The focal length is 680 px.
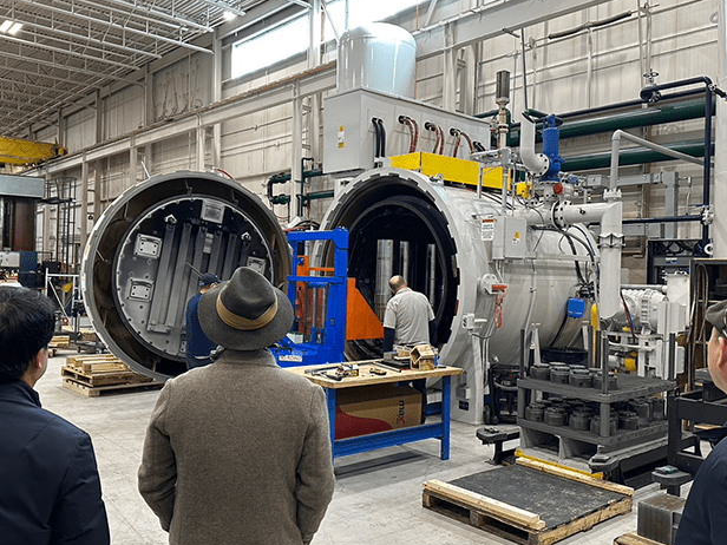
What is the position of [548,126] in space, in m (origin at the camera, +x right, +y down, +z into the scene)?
(1.92, -1.51, 6.98)

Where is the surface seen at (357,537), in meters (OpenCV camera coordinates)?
(-0.03, 1.39, 3.55)

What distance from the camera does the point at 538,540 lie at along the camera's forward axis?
11.0ft

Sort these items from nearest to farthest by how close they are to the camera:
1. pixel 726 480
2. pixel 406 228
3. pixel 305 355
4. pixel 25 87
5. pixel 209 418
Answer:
pixel 726 480
pixel 209 418
pixel 305 355
pixel 406 228
pixel 25 87

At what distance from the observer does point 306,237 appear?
634cm

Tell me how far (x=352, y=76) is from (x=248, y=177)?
7235 millimetres

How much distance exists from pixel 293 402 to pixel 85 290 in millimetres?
4714

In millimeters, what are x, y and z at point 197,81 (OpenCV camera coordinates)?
(-4028, -4636, 16518)

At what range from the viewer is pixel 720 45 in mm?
5820

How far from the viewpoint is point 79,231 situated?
2167 cm

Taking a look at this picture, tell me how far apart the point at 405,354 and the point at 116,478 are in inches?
83.5

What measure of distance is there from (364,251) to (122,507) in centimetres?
468

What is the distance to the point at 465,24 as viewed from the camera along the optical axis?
9446 mm

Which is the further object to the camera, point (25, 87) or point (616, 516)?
point (25, 87)

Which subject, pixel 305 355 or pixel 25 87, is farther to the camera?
pixel 25 87

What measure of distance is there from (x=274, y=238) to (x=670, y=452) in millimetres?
4481

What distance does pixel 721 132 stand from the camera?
227 inches

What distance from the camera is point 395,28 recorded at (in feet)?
28.6

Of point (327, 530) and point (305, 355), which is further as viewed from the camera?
point (305, 355)

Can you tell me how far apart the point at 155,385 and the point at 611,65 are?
7189 mm

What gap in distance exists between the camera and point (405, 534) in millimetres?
3585

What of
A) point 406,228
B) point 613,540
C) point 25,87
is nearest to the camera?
point 613,540

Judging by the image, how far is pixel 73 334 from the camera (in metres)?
10.2
